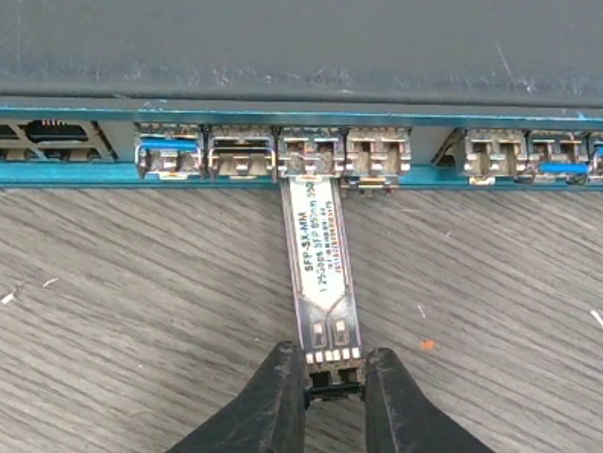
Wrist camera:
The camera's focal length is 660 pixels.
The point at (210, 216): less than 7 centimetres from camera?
no
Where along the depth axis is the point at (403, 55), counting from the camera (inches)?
approx. 5.1 inches
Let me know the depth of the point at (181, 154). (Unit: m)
approx. 0.140 metres
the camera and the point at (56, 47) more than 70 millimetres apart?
yes
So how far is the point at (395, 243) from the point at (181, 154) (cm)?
approx. 5.9 centimetres
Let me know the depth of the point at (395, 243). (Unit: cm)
approx. 16.7 centimetres
